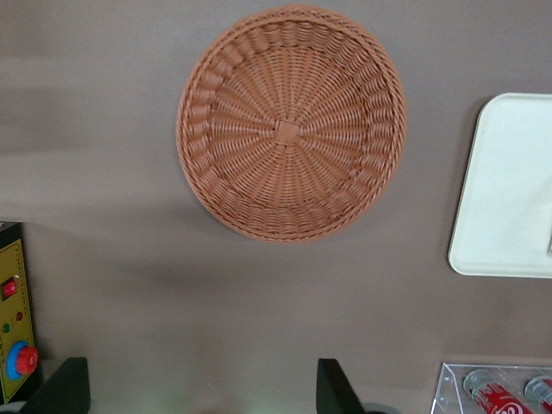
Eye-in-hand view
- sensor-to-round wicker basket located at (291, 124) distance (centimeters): 54
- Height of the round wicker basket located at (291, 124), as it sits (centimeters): 6
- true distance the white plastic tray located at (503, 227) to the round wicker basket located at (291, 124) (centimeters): 36
